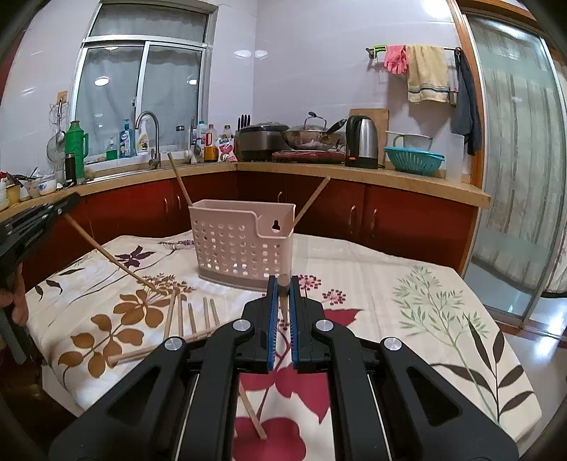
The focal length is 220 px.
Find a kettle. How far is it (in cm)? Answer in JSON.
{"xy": [361, 128], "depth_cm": 78.4}
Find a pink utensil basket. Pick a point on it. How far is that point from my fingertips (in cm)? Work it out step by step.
Where the fingertips would meet: pixel (285, 289), depth ≈ 12.9 cm
Pink utensil basket: pixel (243, 240), depth ≈ 35.5 cm
Ahead = object depth - fingertip depth = 35.5 - 12.9 = 22.6 cm
Right of the fingertips ≈ -6.8 cm
Down from the fingertips ≈ -1.7 cm
Straight-line distance = √(ahead² + right² + down²) = √(22.6² + (-6.8)² + (-1.7)²) = 23.7 cm
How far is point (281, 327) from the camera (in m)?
0.291
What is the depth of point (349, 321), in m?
0.303
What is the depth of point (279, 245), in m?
0.349
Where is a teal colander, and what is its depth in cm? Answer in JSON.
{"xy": [408, 160], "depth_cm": 80.4}
